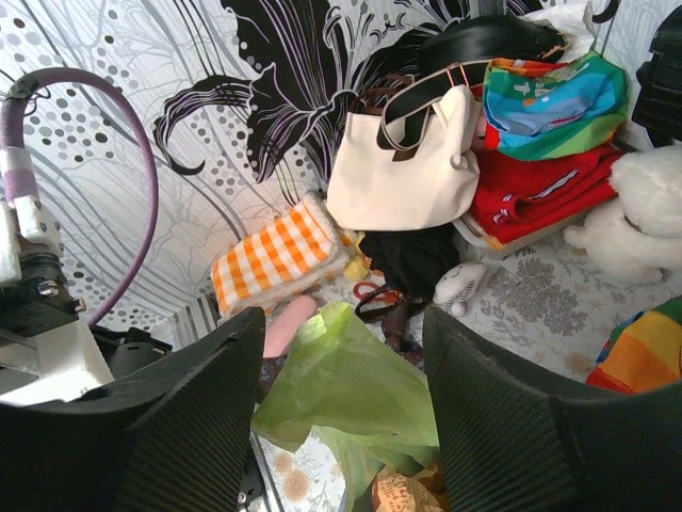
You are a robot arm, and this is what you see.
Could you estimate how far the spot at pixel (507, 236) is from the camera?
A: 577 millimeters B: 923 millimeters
A
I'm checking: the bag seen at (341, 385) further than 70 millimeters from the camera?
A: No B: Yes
B
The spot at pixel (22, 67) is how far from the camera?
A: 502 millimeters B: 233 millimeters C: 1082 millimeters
A
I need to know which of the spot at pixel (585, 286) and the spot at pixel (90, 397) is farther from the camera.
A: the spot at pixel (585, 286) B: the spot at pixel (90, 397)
A
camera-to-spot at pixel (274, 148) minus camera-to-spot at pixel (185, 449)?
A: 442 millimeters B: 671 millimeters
B
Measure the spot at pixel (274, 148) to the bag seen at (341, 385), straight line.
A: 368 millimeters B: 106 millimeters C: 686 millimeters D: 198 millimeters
C
